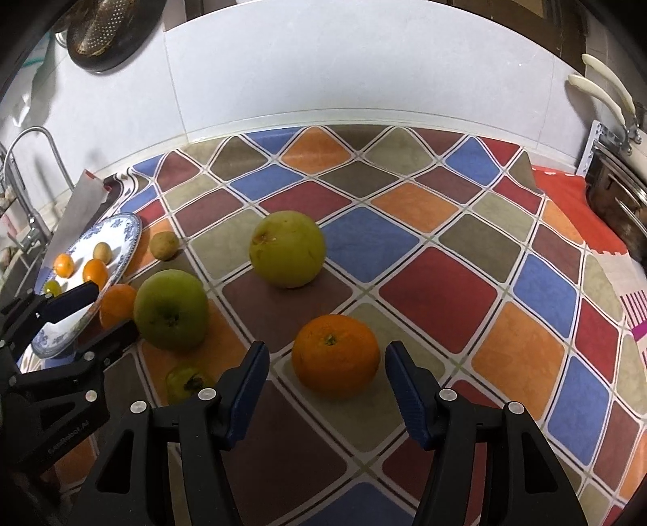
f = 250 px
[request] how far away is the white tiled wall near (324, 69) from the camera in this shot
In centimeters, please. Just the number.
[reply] 23.7
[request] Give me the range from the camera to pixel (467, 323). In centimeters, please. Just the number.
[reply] 14.2
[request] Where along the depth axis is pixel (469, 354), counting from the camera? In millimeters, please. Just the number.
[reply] 128
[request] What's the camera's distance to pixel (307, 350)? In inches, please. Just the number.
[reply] 4.2
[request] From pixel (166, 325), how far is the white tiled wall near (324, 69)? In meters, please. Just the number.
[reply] 0.330
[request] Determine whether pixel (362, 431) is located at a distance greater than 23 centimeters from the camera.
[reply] no
